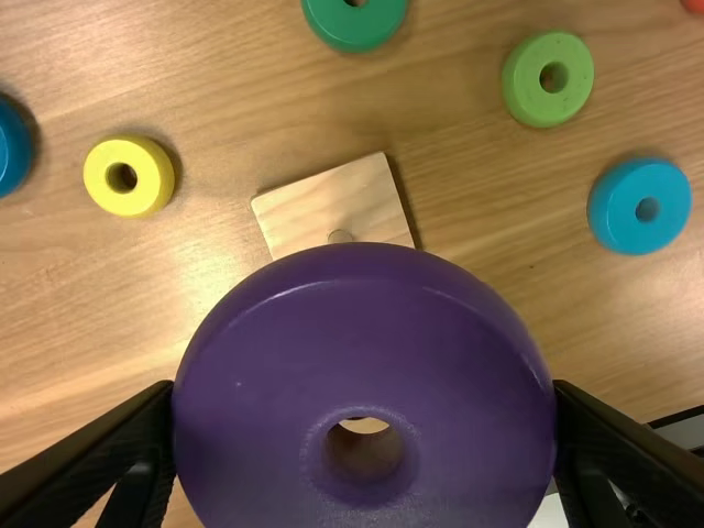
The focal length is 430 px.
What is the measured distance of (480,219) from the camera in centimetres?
28.3

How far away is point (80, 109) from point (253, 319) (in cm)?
24.6

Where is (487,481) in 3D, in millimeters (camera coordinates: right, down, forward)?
(25, 41, 80)

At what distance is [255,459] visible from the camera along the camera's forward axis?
81 mm

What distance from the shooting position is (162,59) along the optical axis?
0.804ft

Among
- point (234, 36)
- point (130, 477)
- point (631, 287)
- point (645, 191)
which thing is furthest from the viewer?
point (631, 287)

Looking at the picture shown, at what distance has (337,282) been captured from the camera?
0.241 feet

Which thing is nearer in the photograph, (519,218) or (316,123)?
(316,123)

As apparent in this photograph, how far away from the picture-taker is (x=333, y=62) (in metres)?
0.25

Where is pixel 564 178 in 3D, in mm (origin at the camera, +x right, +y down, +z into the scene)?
(137, -54, 280)

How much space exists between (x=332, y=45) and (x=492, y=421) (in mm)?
228

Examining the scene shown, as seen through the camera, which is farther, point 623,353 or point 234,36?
point 623,353

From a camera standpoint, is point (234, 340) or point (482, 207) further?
point (482, 207)

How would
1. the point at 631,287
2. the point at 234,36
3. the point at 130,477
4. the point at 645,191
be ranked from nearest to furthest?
the point at 130,477 < the point at 234,36 < the point at 645,191 < the point at 631,287

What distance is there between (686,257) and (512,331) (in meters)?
0.30

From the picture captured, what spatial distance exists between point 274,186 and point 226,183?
30 millimetres

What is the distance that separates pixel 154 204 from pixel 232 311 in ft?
0.66

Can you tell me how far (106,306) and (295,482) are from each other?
0.824 feet

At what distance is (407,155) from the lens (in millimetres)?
269

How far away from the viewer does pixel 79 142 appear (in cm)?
25.3

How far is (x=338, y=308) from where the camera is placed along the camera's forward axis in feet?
0.24

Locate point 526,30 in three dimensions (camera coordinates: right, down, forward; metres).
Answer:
(0.102, -0.139, 0.255)

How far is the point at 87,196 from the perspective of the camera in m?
0.26
